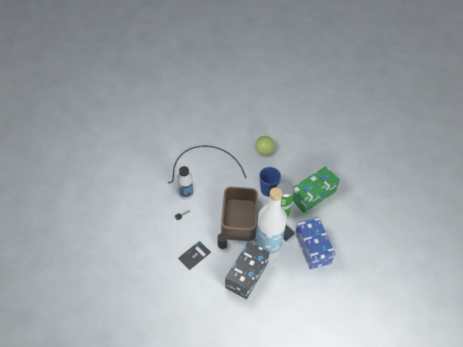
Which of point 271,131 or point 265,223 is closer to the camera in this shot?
point 265,223

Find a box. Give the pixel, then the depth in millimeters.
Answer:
[247,270], 1423 millimeters

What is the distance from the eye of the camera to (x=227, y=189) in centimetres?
158.5

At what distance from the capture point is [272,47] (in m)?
2.064

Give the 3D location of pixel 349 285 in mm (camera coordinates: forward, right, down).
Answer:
(1476, 334, 320)

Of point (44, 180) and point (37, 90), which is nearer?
point (44, 180)

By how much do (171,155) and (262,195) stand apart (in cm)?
33.9

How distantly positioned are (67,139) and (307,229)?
87.0cm

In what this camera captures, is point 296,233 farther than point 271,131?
No

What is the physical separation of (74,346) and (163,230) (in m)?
0.405

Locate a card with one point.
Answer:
[194, 255]

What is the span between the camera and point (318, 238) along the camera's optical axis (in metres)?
1.486

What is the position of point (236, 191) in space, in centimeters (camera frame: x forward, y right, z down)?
(159.8, 1.4, 5.5)

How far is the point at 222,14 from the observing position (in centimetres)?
218.2

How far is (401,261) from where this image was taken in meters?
1.523

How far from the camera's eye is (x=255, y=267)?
1.429 metres

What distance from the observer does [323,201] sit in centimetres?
164.2

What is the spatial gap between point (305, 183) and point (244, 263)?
331 mm

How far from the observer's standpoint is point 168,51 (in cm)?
204.2
